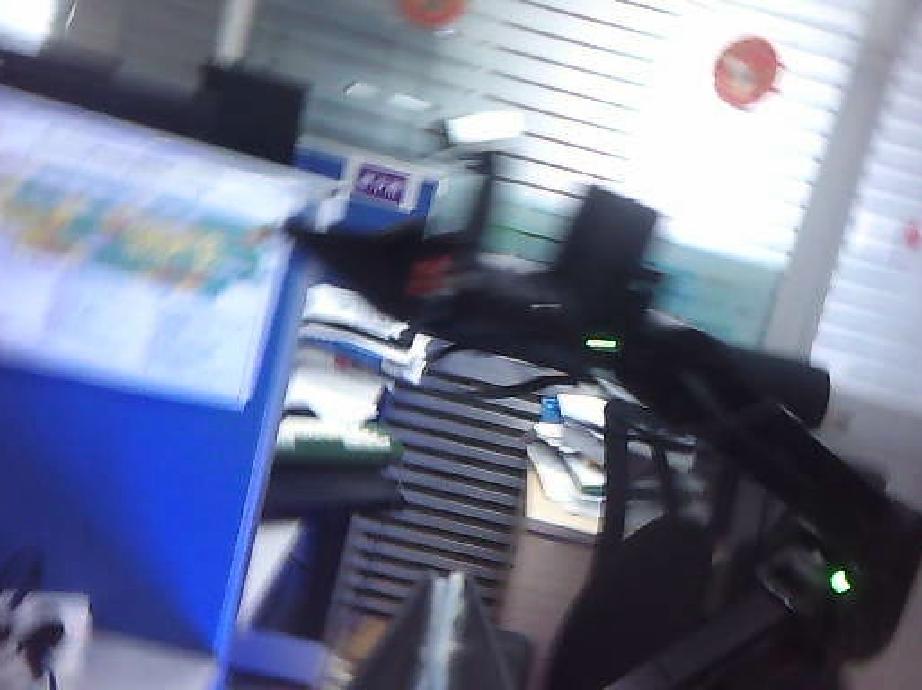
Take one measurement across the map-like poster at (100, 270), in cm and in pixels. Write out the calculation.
Actual span ≈ 21.5 cm
Edge pixels: (73, 372), (140, 128)
Span in pixels = √((140 − 73)² + (372 − 128)²) = 253 px
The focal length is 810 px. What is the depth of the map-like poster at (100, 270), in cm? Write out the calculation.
Depth = focal length × actual span ÷ span in pixels = 810 × 21.5 ÷ 253 = 68.8 cm
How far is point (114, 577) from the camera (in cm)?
72.2
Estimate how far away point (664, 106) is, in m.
1.63
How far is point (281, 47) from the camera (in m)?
1.59
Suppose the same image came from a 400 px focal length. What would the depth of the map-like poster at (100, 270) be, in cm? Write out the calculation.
Depth = focal length × actual span ÷ span in pixels = 400 × 21.5 ÷ 253 = 34.0 cm
